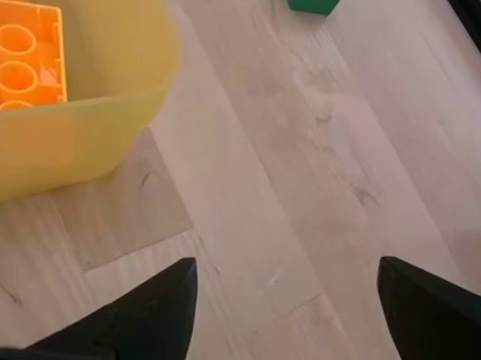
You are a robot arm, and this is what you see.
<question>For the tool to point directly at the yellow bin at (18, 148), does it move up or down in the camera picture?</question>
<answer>Up.</answer>
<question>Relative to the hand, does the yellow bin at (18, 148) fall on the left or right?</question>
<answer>Left.</answer>
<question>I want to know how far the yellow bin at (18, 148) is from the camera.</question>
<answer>Approximately 96 millimeters.</answer>
